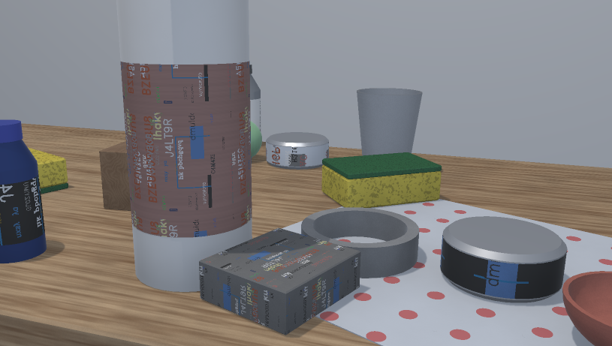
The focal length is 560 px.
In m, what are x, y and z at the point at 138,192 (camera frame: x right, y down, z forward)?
(-0.114, 0.013, 0.383)

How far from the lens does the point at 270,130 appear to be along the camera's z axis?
1.041 metres

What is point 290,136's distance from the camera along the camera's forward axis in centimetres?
76.5

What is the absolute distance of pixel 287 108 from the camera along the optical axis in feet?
3.347

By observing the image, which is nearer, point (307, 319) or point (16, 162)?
point (307, 319)

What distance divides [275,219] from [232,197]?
15.5cm

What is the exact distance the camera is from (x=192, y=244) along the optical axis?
381 mm

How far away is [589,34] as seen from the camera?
2.761 feet

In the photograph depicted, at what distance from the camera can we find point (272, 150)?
0.733m

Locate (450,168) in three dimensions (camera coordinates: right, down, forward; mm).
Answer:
(190, -6, 742)

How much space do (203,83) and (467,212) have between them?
0.322 metres

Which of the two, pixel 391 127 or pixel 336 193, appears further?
pixel 391 127

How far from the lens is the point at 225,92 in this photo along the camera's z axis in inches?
14.47

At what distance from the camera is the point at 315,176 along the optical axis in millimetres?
695

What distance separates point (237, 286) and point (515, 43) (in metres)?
0.697

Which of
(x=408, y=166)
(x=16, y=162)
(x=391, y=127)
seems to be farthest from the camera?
(x=391, y=127)

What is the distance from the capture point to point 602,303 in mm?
354

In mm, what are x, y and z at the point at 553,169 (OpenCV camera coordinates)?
(327, -5, 744)

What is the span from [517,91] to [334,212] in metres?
0.538

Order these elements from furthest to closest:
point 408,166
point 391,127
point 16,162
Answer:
point 391,127 → point 408,166 → point 16,162

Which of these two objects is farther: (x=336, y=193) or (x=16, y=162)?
(x=336, y=193)

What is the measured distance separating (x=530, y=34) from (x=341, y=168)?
0.474 metres

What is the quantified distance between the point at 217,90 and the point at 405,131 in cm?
36.2
